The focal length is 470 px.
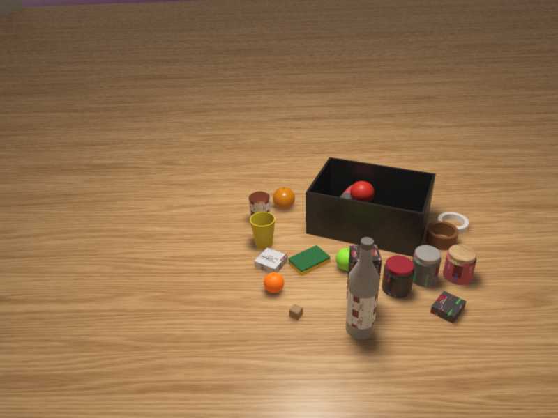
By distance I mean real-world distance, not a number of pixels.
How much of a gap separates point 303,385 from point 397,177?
2.742ft

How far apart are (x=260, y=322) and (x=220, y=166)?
3.028 ft

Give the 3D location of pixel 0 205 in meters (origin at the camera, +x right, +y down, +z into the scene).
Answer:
(-1.102, -0.012, 1.855)

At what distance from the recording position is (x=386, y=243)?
1.521 meters

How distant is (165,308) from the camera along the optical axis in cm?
136.2

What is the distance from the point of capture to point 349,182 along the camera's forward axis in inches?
68.87

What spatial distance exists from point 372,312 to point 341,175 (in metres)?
0.673

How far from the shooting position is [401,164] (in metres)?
2.011

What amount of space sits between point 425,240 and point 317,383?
67.4 centimetres

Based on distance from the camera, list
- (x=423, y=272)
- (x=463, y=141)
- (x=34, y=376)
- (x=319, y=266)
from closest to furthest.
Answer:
(x=34, y=376) < (x=423, y=272) < (x=319, y=266) < (x=463, y=141)

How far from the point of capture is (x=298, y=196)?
6.018 ft

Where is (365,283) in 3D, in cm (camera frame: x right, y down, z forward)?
(20.9, 18.2, 113.6)

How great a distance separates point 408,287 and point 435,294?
0.318 feet

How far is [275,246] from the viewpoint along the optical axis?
1578 millimetres

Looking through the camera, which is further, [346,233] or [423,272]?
[346,233]

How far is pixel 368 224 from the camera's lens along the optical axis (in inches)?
59.40

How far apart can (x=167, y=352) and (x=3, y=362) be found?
42.6 centimetres

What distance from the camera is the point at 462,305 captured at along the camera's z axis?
1292 mm

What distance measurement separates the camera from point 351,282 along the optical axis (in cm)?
115.7

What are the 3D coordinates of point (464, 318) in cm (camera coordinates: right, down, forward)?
(51.1, 30.0, 129.0)

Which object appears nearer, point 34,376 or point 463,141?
point 34,376

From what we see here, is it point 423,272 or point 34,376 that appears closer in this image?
point 34,376

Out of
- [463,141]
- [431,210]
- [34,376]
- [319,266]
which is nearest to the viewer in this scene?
[34,376]
